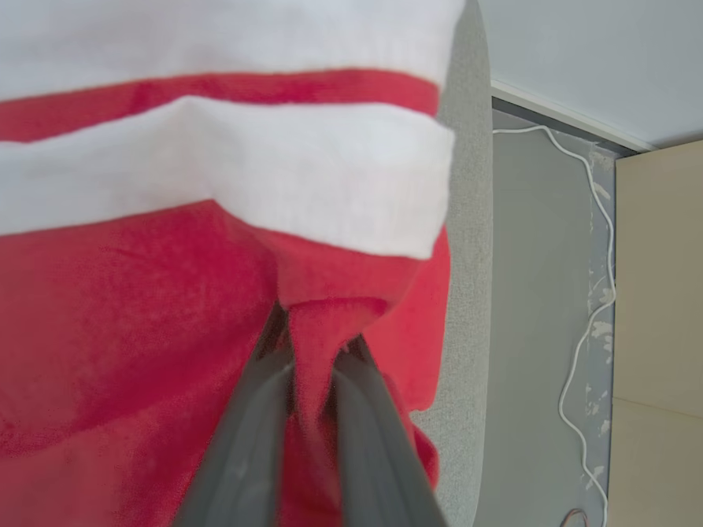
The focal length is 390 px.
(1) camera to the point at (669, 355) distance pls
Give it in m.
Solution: 0.78 meters
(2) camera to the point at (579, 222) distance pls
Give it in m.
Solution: 0.83 meters
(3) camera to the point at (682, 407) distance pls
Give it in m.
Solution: 0.76 meters
